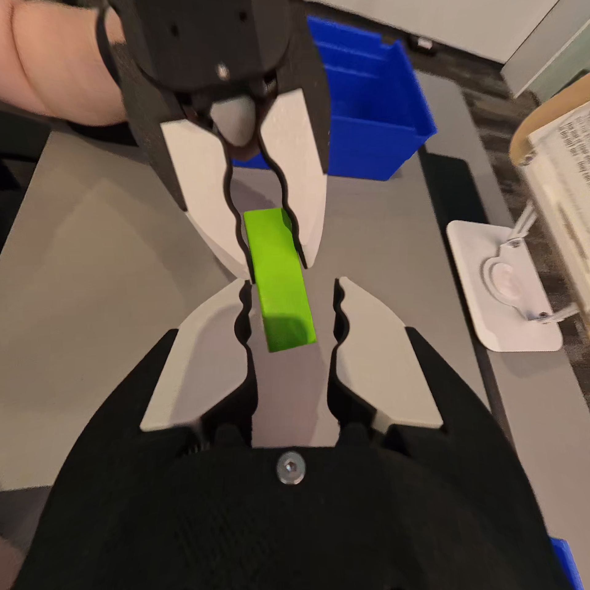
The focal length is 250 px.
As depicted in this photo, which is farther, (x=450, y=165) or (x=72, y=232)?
(x=450, y=165)

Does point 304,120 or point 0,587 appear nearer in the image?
point 304,120

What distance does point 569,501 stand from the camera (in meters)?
0.31

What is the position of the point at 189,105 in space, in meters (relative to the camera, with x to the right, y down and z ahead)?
(-0.054, -0.097, 0.126)

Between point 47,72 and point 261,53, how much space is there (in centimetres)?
27.9

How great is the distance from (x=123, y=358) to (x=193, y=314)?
21.2cm

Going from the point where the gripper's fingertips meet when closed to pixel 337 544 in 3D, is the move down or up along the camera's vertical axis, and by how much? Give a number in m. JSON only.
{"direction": "down", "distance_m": 0.048}

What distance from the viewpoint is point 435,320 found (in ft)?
1.18

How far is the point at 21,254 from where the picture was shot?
264 millimetres

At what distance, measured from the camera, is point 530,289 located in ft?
1.36

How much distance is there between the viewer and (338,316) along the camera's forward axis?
0.335 ft

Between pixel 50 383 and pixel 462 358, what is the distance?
47.8 centimetres

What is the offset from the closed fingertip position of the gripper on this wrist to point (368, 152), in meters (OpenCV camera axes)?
(0.107, -0.197, 0.209)

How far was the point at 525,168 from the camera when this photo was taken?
0.29 meters

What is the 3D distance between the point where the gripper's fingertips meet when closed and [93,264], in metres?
0.26

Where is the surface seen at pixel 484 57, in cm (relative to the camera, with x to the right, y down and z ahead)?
(186.1, -234.2, 243.6)

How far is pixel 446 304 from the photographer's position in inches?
14.68

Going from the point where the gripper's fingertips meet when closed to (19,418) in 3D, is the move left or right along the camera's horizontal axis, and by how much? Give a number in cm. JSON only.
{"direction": "left", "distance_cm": 24.3}

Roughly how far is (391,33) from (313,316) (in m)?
3.11

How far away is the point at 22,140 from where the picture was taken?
0.41 meters

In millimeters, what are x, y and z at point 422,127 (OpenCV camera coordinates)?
(187, -246, 362)

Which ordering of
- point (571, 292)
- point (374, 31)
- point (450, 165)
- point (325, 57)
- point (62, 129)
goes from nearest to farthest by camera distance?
point (571, 292) < point (62, 129) < point (325, 57) < point (450, 165) < point (374, 31)

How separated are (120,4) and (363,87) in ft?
1.57

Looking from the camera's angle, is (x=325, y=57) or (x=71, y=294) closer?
(x=71, y=294)

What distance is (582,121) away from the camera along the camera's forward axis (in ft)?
0.90

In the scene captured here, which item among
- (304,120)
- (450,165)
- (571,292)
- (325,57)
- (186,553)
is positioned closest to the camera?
(186,553)

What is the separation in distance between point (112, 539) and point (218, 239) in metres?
0.12
